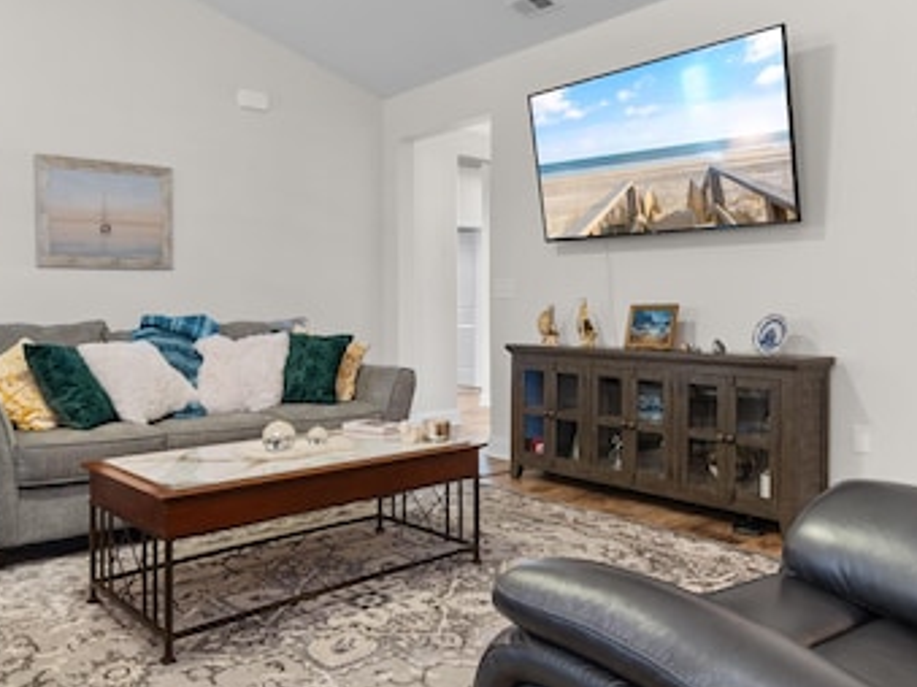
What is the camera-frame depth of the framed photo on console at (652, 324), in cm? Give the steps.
Edge pixels: (625, 326), (678, 326)
True span across the line of sight ≈ 26.5 cm
Span in pixels = 678 - 625 = 53 px
Focal length ≈ 780 px
Depth = focal length · true span / span in pixels = 780 · 26.5 / 53 = 390.0 cm
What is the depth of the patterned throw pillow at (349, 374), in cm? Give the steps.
Edge pixels: (358, 339), (340, 402)
True span across the line of sight ≈ 35.0 cm
Span in pixels = √((358 - 340)² + (402 - 339)²) = 66 px
Depth = focal length · true span / span in pixels = 780 · 35.0 / 66 = 413.6 cm
